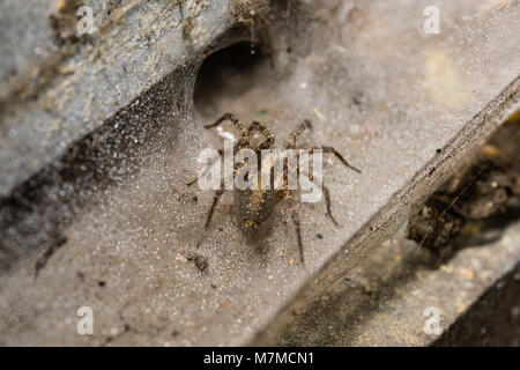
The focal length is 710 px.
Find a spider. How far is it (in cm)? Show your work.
Location: (259, 197)
Opposite edges: (259, 123), (303, 264)
Span in the image = √((303 − 259)² + (264 − 123)²) = 148 px
Actual span ≈ 3.0 cm
Distance = focal length × actual span ÷ span in the image = 710 × 3.0 ÷ 148 = 14.4 cm
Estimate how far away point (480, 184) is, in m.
0.166
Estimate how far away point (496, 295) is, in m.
0.164
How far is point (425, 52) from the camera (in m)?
0.168
